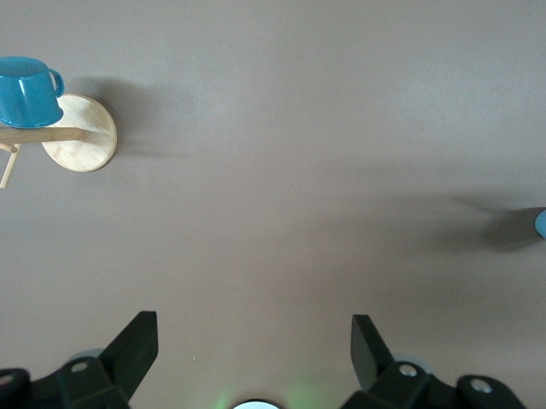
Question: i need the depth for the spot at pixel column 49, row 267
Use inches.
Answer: I'd say 24.6 inches.

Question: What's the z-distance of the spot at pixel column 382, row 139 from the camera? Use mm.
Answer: Estimated at 563 millimetres.

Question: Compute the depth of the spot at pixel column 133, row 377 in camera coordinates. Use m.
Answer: I'd estimate 0.129 metres.

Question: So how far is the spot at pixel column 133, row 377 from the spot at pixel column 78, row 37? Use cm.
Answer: About 59.2 centimetres, straight-line.

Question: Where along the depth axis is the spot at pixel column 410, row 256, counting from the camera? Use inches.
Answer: Estimated at 24.1 inches.

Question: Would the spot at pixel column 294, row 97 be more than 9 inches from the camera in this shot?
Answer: yes

